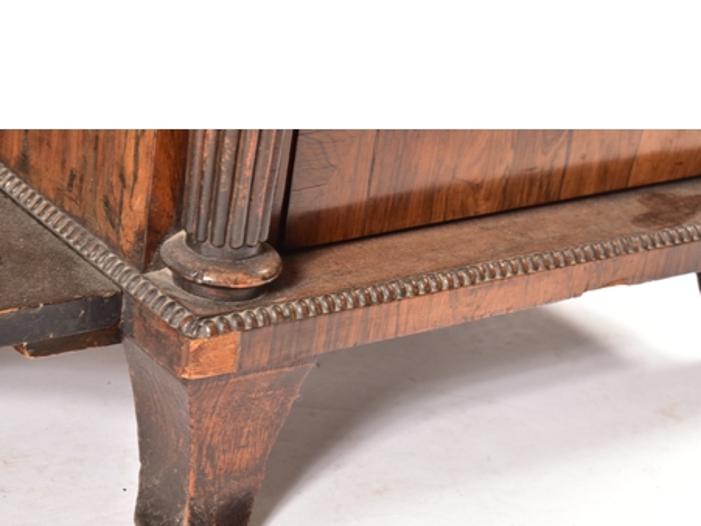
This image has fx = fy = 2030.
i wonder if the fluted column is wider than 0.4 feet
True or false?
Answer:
false
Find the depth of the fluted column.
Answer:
Approximately 4.1 feet.
